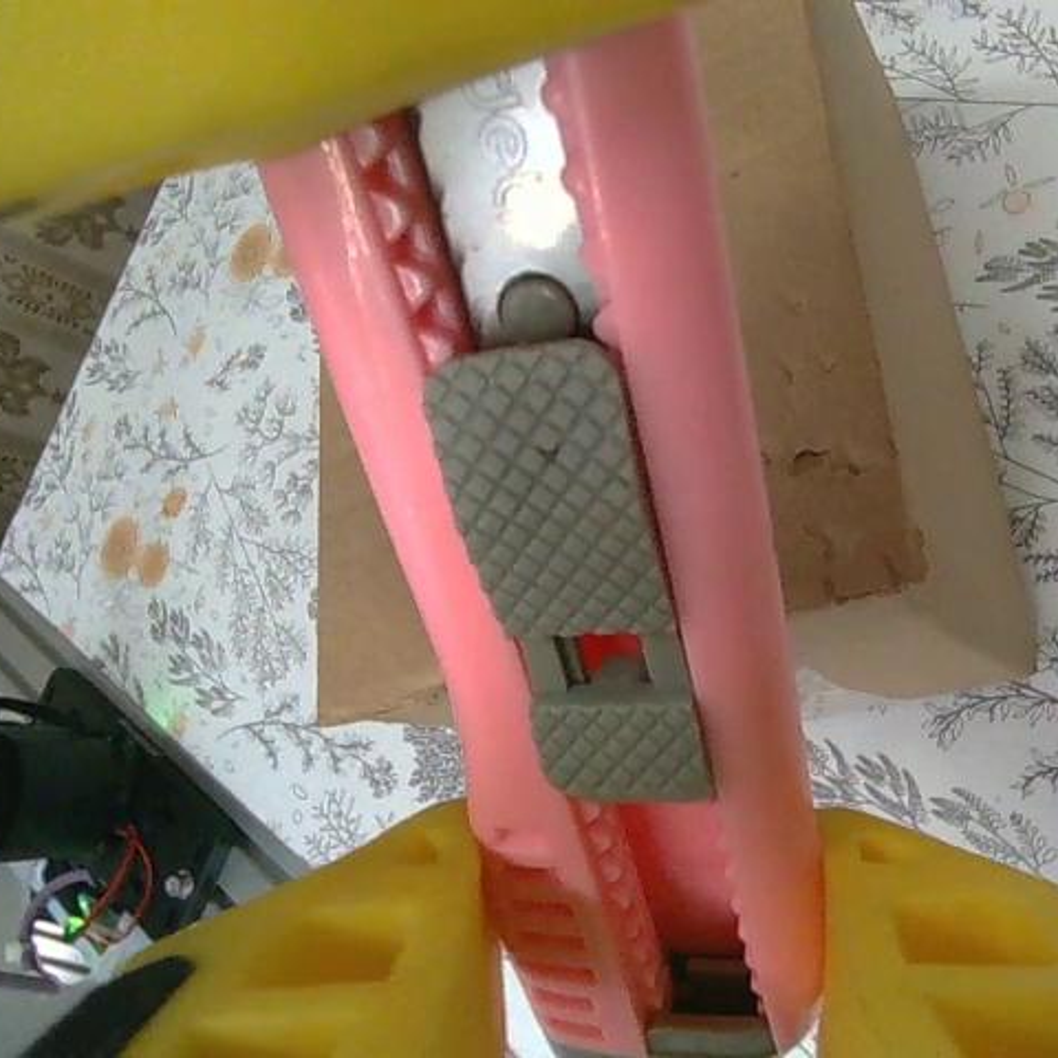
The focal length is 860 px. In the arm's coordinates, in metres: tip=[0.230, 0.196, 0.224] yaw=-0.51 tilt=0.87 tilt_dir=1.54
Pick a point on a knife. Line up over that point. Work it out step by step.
Knife: at (594, 552)
Going straight down, the gripper lands at: (654, 856)
Gap right in the picture ≈ 0.011 m (measured parallel to the ground, though from here the point appears left of the landing spot)
Gap up in the picture ≈ 0.025 m
Picture right, in the arm's axes = (cos(yaw), sin(yaw)) = (cos(-0.51), sin(-0.51)) = (0.873, -0.488)
Picture up, in the arm's axes = (-sin(yaw), cos(yaw)) = (0.488, 0.873)
Move = gap right × picture right + gap up × picture up = 0.011 × (0.873, -0.488) + 0.025 × (0.488, 0.873) = (0.022, 0.016) m
New position = tip + move = (0.230, 0.196) + (0.022, 0.016) = (0.252, 0.212) m
Length of the move = √(0.022² + 0.016²) = 0.027 m
Lined up before the move (within 0.02 m)? 0.027 ≥ 0.02, so no
